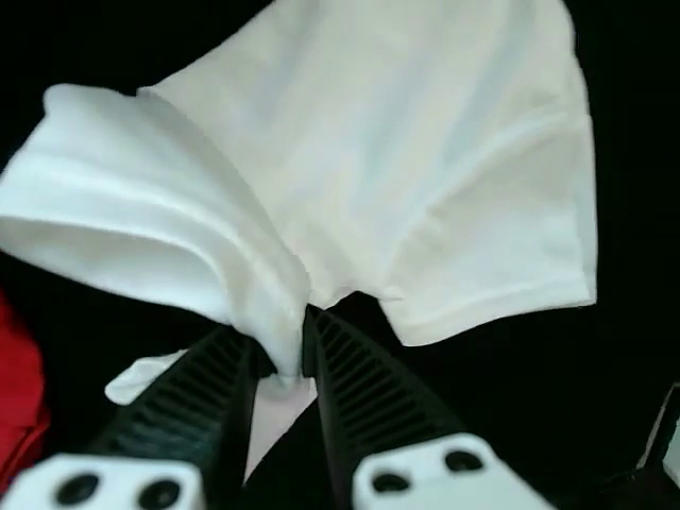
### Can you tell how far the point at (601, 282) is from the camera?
Approximately 24.7 cm

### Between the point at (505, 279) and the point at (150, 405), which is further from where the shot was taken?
The point at (505, 279)

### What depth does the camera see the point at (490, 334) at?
Approximately 25.9 cm

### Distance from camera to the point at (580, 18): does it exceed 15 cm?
Yes

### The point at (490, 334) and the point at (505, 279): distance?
Approximately 3.0 cm

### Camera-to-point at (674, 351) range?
Approximately 25.1 cm

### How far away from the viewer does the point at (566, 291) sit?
Approximately 25.6 cm

